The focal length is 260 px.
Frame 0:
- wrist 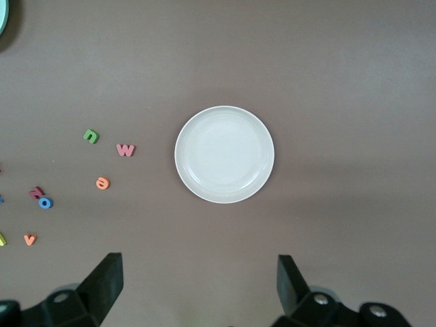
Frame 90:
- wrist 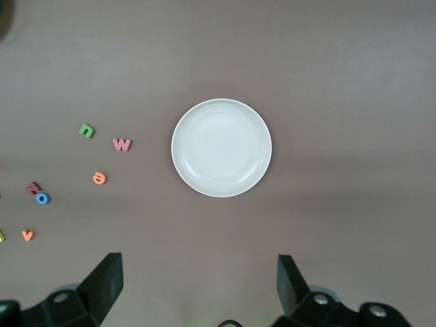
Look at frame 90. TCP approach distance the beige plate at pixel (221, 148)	15.2 in
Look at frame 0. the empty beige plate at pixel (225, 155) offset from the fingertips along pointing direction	15.3 in
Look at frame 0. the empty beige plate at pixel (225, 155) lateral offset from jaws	1.0 in right
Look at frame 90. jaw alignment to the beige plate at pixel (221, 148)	0.7 in right, 1.9 in up
